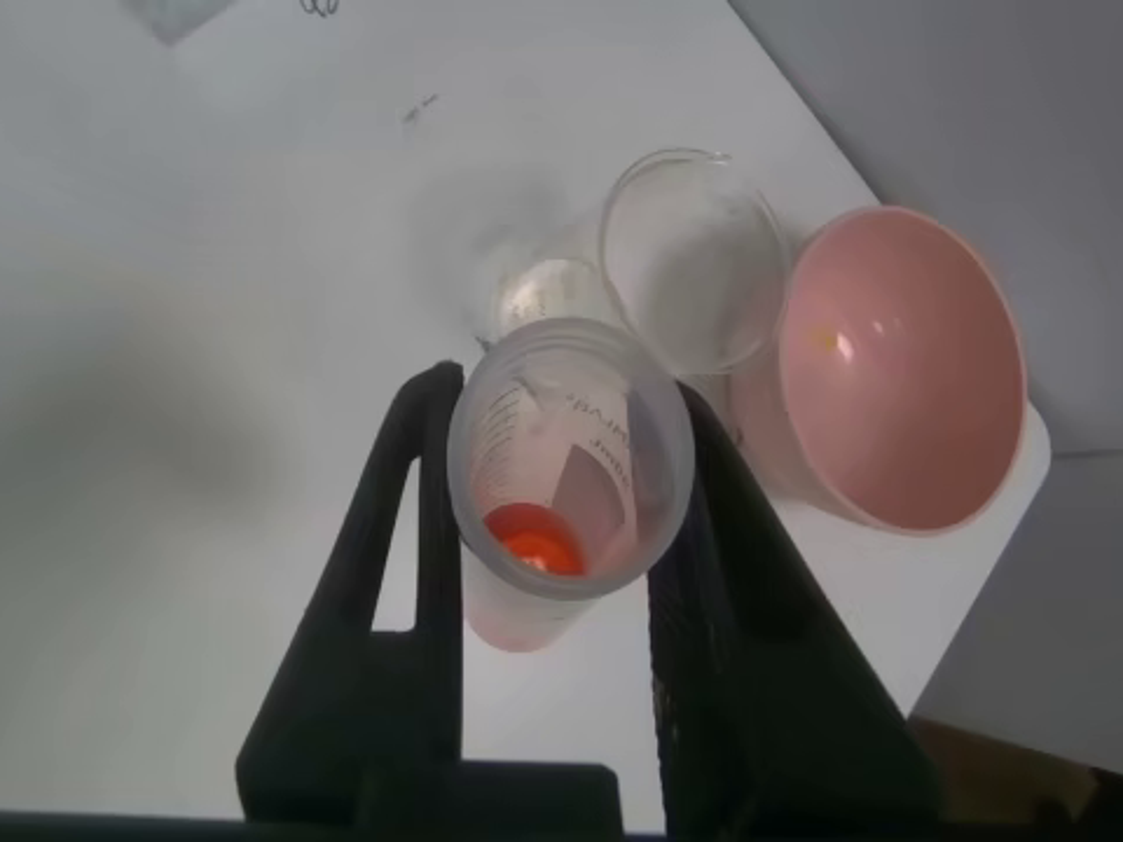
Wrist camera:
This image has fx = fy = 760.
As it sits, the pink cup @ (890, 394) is 3.0 inches tall.
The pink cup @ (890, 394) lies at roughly 15.6 inches from the camera.
